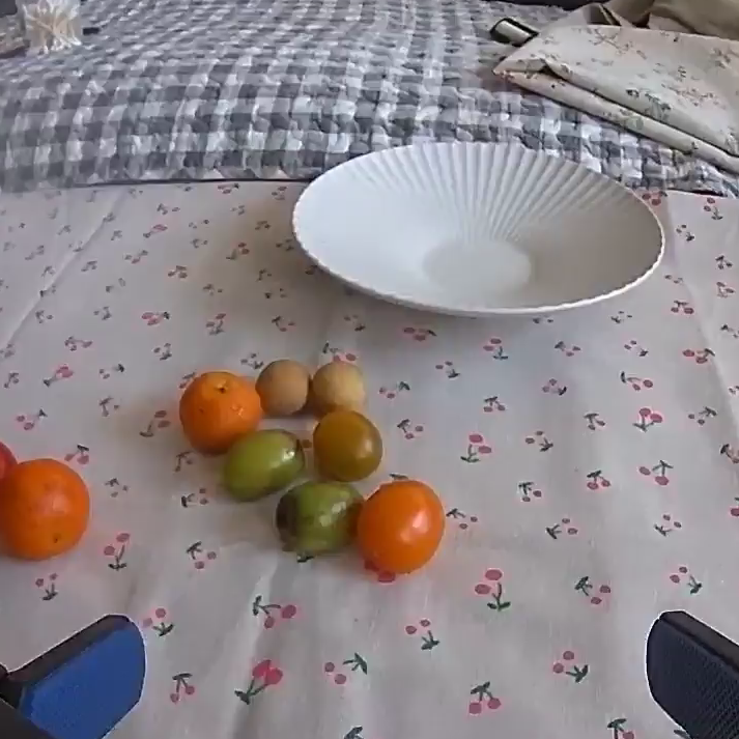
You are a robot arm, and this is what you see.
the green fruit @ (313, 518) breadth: 32 mm.
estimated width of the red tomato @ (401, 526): 34 mm.
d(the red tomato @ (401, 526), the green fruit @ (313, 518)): 35 mm.
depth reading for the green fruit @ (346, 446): 332 mm.
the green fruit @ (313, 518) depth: 299 mm.
